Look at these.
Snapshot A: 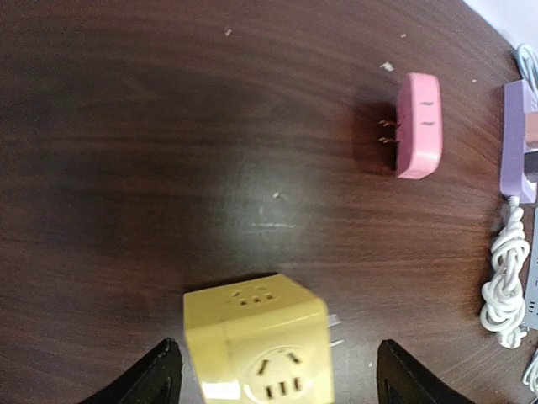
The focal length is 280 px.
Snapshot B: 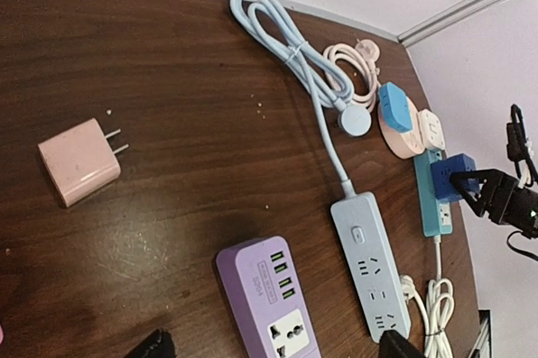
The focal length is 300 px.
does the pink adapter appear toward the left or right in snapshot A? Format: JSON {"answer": "right"}
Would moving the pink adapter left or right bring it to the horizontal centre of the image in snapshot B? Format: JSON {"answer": "right"}
